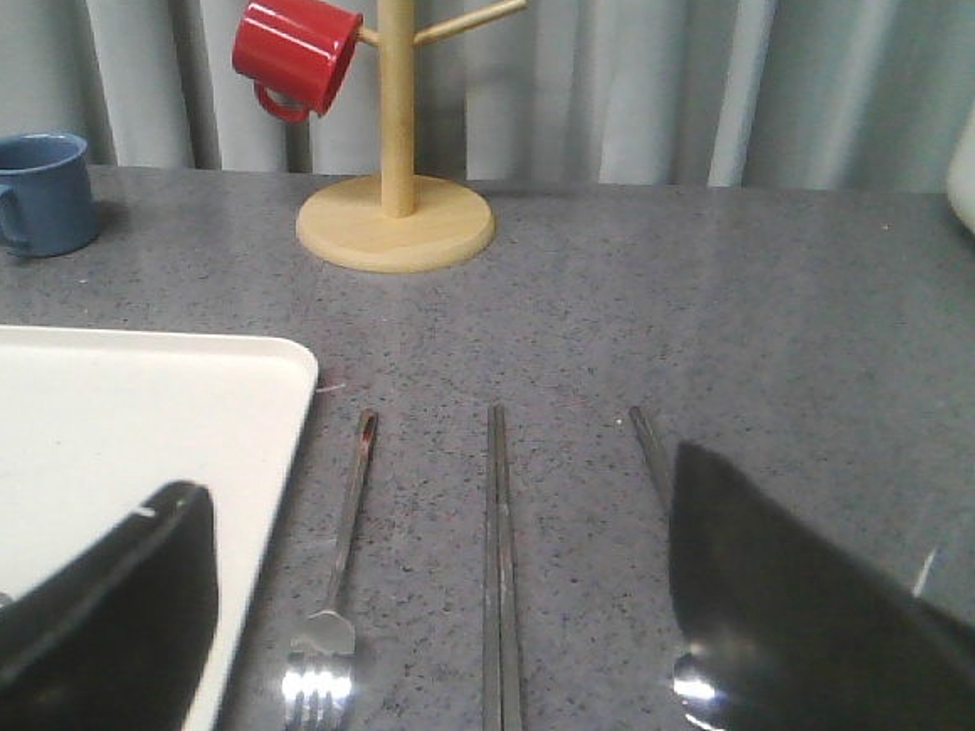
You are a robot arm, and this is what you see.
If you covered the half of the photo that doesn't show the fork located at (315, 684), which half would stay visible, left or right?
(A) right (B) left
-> B
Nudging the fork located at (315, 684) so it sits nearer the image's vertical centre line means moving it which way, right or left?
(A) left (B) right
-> B
